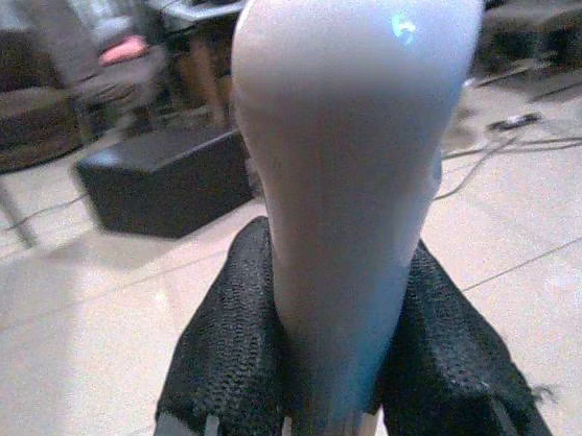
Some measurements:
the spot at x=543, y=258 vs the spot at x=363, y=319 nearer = the spot at x=363, y=319
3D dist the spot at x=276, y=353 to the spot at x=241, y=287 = 1.1 cm
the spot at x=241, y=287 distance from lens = 6.6 cm
